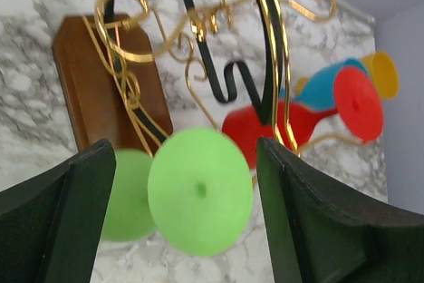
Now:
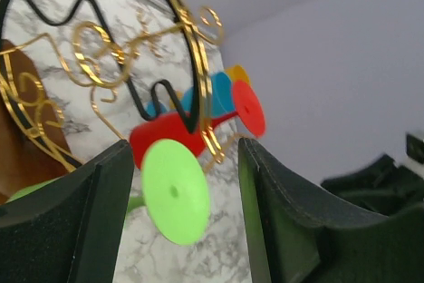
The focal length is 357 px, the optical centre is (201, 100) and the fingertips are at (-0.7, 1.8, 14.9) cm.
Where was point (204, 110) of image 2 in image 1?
[277, 97]
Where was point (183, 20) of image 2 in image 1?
out of view
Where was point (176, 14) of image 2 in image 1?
out of view
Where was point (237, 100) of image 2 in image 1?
[341, 92]
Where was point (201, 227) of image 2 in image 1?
[228, 233]
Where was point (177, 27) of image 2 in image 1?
out of view
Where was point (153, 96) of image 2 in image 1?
[228, 77]
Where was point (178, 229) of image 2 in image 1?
[197, 235]
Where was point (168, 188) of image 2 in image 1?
[194, 185]
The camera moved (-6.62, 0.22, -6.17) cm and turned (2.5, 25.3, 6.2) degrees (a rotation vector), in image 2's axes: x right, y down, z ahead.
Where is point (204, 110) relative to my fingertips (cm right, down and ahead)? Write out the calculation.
In image 1: (277, 97)
Lens distortion: small
Without the rotation = (277, 97) rotated by (-2.5, -25.3, -6.2) degrees = (117, 113)
Shift in x = 117 - 204 = -87 px
Pixels from centre = 117 - 201 = -84 px
Depth = (focal length * move right - pixels from centre * move ahead) / shift = (357 * (-6.62) - (-84) * (-6.17)) / (-87) = (-2363.34 - 518.28) / (-87) = -2881.62 / (-87) = 33.1 cm
Right of the camera = (x - centre x) * depth / focal length = (204 - 201) * 33.1 / 357 = 0.3 cm
Down from the camera = (y - centre y) * depth / focal length = (110 - 100) * 33.1 / 357 = 0.9 cm
Offset = (right, down, depth) - fingertips = (0.3, 0.9, 33.1) - (-0.7, 1.8, 14.9) = (1.0, -0.9, 18.2) cm
Would the fingertips close on that exact spot? no
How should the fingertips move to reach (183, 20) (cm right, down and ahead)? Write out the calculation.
In image 1: out of view, so can't triangulate
Depth ≈ 31.5 cm
Right of the camera = (x - centre x) * depth / focal length = (183 - 201) * 31.5 / 357 = -1.6 cm
Down from the camera = (y - centre y) * depth / focal length = (20 - 100) * 31.5 / 357 = -7.1 cm
Offset = (right, down, depth) - fingertips = (-1.6, -7.1, 31.5) - (-0.7, 1.8, 14.9) = (-0.9, -8.9, 16.6) cm
Would the fingertips close on that exact spot? no
